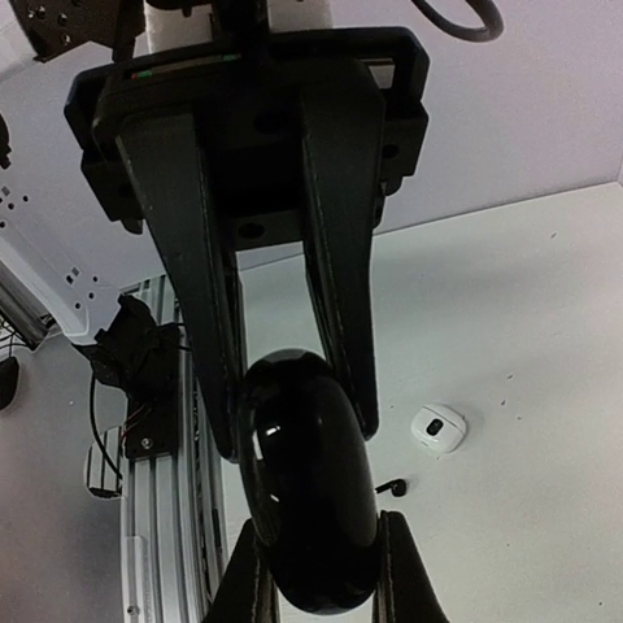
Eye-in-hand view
Question: Is the white case at pixel (439, 427) less than 200 millimeters away from the gripper tips or not?
Answer: Nope.

